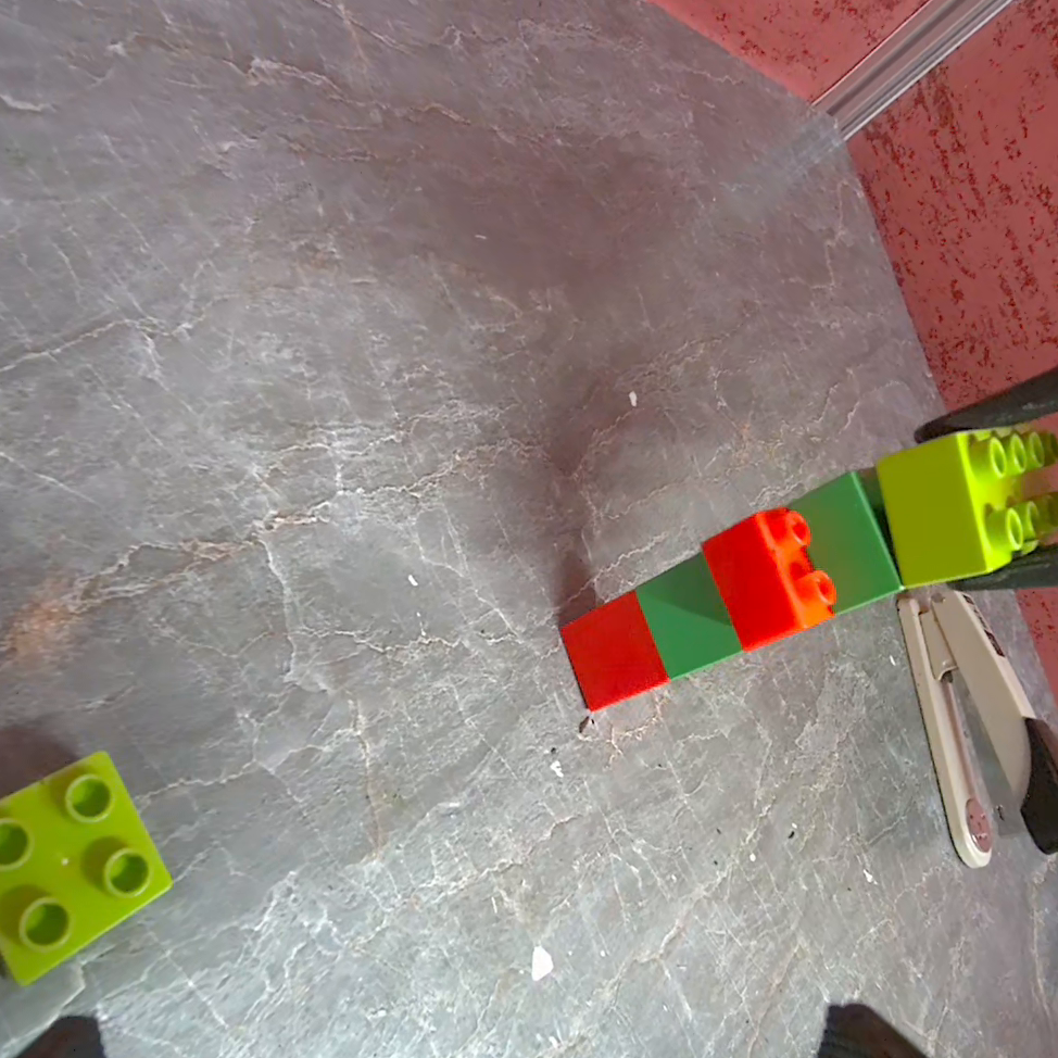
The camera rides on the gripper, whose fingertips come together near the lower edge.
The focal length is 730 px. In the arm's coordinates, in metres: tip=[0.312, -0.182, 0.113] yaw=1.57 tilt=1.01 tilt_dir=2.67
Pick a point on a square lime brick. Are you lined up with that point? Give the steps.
Square lime brick: at (54, 857)
Spot straight below the gripper: (208, 1006)
Gap right in the picture ≈ -0.040 m
Gap up in the picture ≈ 0.028 m
Picture right, in the arm's axes = (cos(yaw), sin(yaw)) = (cos(1.57), sin(1.57)) = (0.001, 1.000)
Picture up, in the arm's axes = (-sin(yaw), cos(yaw)) = (-1.000, 0.001)
Move = gap right × picture right + gap up × picture up = -0.040 × (0.001, 1.000) + 0.028 × (-1.000, 0.001) = (-0.028, -0.040) m
Goal = tip + move = (0.312, -0.182) + (-0.028, -0.040) = (0.284, -0.222) m
Length of the move = √((-0.028)² + (-0.040)²) = 0.049 m
Lined up (within 0.02 m)? 0.049 ≥ 0.02, so no
